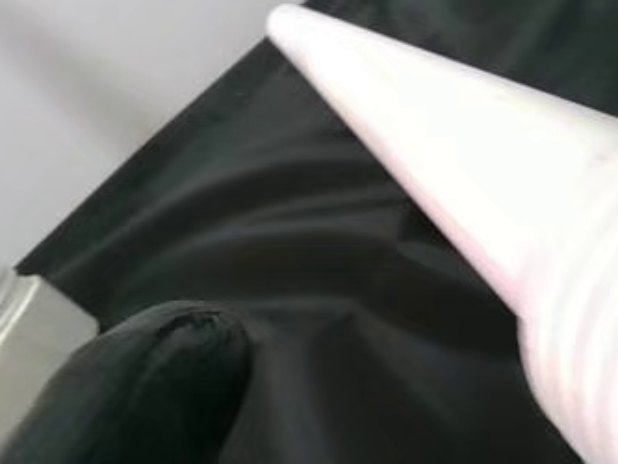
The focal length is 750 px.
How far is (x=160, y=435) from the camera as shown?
0.073 m

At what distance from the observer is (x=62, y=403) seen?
0.231 feet

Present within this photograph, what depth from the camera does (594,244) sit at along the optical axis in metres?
0.076

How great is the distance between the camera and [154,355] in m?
0.078

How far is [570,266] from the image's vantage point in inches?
3.11

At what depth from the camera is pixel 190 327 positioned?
0.087 meters
